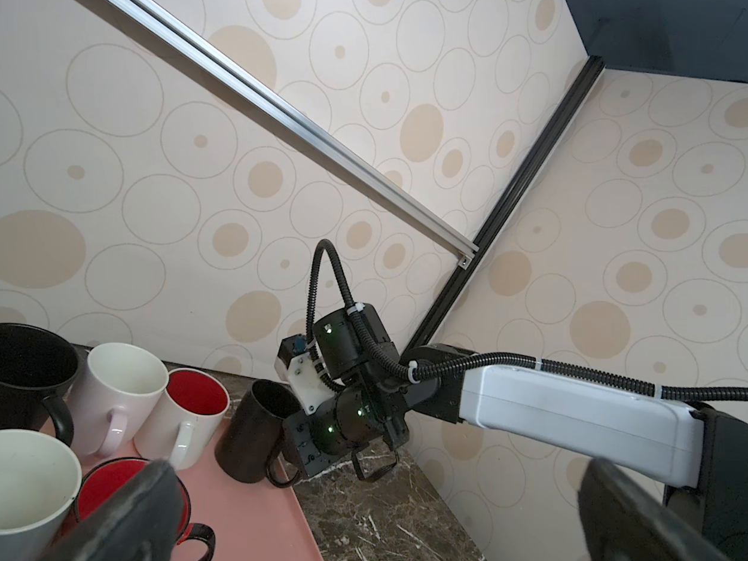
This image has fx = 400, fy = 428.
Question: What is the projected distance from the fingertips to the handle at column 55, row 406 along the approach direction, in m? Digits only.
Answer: 0.194

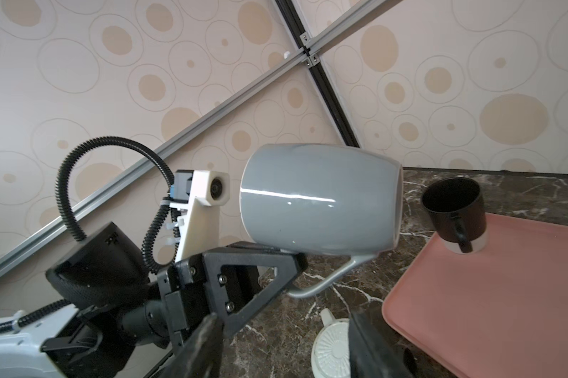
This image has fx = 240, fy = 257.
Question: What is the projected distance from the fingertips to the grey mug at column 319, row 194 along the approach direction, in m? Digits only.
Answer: 0.075

